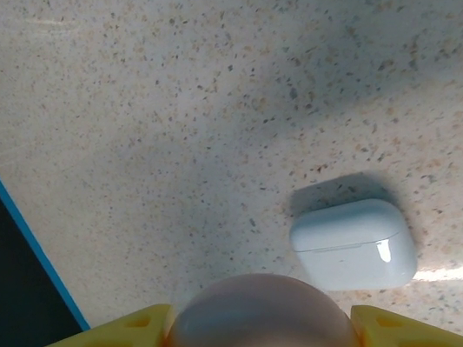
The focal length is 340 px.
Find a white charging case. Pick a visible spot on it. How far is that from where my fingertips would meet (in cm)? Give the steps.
Where the fingertips would meet: pixel (264, 323), depth ≈ 9.3 cm
White charging case: pixel (353, 245), depth ≈ 15.3 cm
Ahead = object depth − fingertip depth = 15.3 − 9.3 = 6.0 cm
Right of the fingertips ≈ 4.1 cm
Down from the fingertips ≈ -1.3 cm
Straight-line distance = √(ahead² + right² + down²) = √(6.0² + 4.1² + (-1.3)²) = 7.4 cm
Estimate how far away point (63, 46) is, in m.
0.254
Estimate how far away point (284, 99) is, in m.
0.168
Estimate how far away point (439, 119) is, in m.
0.133
